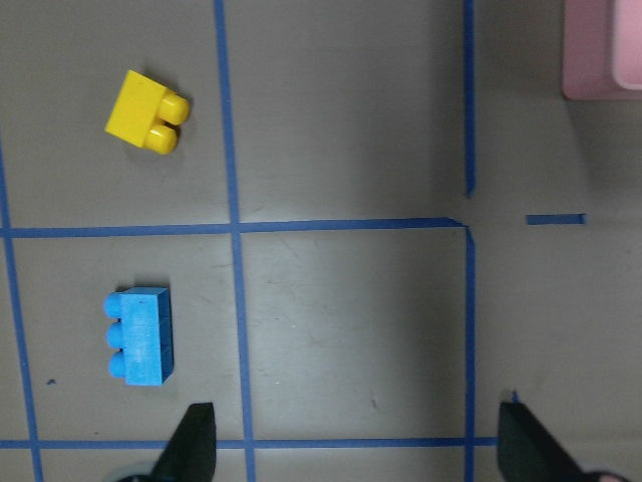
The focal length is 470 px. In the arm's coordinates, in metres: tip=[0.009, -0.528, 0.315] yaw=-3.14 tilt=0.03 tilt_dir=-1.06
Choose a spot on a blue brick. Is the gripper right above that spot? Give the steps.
Blue brick: pixel (141, 335)
Spot straight below the gripper: (343, 272)
Gap right in the image ≈ -0.202 m
Gap up in the image ≈ -0.057 m
Image right, in the arm's axes = (cos(yaw), sin(yaw)) = (cos(-3.14), sin(-3.14)) = (-1.000, -0.002)
Image up, in the arm's axes = (-sin(yaw), cos(yaw)) = (0.002, -1.000)
Move = gap right · image right + gap up · image up = -0.202 · (-1.000, -0.002) + (-0.057) · (0.002, -1.000) = (0.202, 0.057) m
New position = tip + move = (0.009, -0.528) + (0.202, 0.057) = (0.211, -0.471) m
Length of the move = √(0.202² + 0.057²) = 0.210 m
Lined up (within 0.02 m)? 0.210 ≥ 0.02, so no
